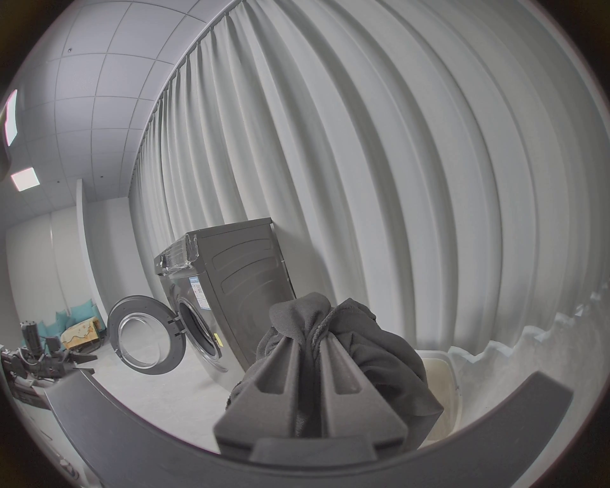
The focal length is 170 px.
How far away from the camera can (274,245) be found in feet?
2.45

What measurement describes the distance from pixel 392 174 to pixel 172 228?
1877 millimetres

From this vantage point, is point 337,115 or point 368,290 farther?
point 368,290

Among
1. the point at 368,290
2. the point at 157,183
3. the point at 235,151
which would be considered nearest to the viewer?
the point at 368,290

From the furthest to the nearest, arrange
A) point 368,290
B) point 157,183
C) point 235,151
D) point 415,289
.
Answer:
1. point 157,183
2. point 235,151
3. point 368,290
4. point 415,289

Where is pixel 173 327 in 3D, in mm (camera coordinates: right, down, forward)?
(-687, 437, 655)

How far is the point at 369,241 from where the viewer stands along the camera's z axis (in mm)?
616

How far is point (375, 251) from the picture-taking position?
0.60 meters

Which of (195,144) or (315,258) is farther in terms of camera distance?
(195,144)

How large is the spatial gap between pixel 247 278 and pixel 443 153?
2.741 ft

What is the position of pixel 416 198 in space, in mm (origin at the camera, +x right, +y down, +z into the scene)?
(373, -152, 482)

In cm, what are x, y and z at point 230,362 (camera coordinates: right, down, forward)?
(-28.0, 44.4, 49.6)

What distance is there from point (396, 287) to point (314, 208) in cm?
43.7

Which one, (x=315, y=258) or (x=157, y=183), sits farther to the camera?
(x=157, y=183)

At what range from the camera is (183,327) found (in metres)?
0.70

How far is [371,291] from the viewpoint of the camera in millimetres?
686

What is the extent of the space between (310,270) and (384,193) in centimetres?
47.0

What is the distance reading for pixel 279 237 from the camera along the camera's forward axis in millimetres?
762

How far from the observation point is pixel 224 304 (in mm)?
473

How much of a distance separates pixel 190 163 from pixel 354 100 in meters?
1.30

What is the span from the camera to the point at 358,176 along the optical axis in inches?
22.06

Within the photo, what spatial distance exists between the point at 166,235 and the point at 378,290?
203.0 cm

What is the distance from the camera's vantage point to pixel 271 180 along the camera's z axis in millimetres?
730
